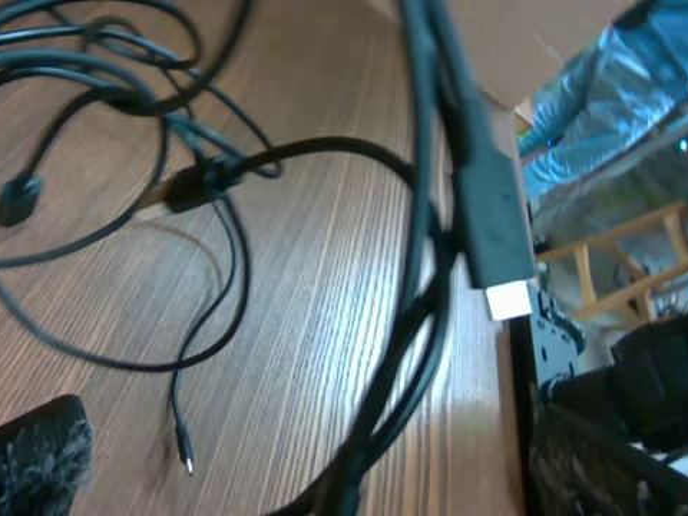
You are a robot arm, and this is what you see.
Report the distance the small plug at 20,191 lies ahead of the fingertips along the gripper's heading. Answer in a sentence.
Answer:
The small plug at 20,191 is 203 millimetres ahead.
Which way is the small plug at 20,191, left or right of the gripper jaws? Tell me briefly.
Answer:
left
